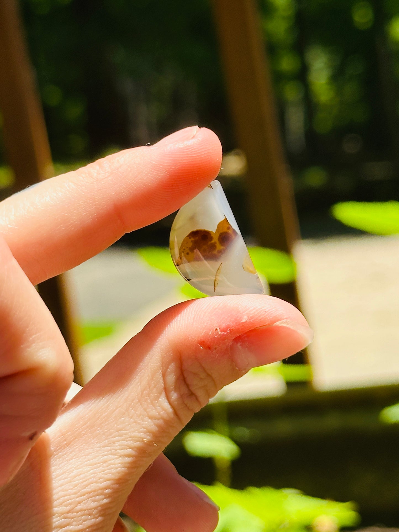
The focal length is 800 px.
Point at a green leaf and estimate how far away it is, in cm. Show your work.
Location: (210, 445)
Edge pixels: (182, 440), (240, 451)
Size in pixels = √((240 − 182)² + (451 − 440)²) = 59 px
Actual size ≈ 4.0 cm
Distance = focal length × actual size ÷ size in pixels = 800 × 4.0 ÷ 59 = 54.2 cm
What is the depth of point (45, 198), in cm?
38.8
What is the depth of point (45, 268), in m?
0.389
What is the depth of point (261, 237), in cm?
67.5
